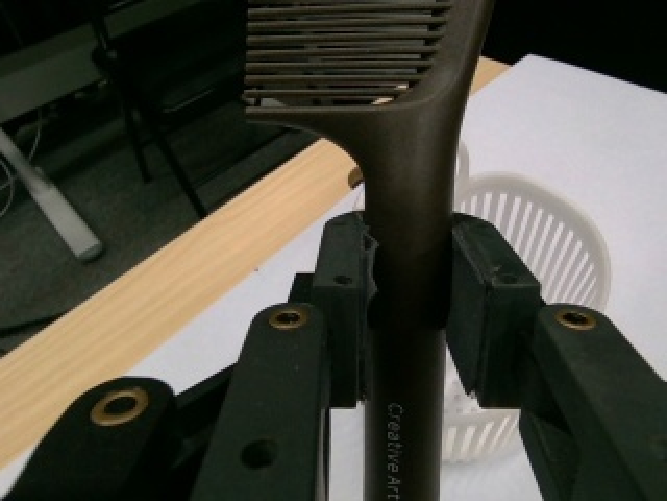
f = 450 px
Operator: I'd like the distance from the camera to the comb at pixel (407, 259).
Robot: 3.8 inches
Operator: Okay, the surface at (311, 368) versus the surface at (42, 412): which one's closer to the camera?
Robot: the surface at (311, 368)
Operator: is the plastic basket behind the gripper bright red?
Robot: No, it's white.
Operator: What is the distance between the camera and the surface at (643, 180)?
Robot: 13.6 inches
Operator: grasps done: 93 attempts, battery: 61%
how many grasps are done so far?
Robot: 93 grasp attempts are done so far.
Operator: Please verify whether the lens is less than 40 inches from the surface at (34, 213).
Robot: no
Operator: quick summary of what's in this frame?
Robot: A black gripper holds a dark comb upright by its handle over a white-covered table, with a white slotted basket behind it.
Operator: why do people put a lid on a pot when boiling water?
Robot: The lid traps heat and steam, so the water boils faster.
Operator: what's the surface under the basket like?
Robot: It's a wood-edged table with a white covering on top.
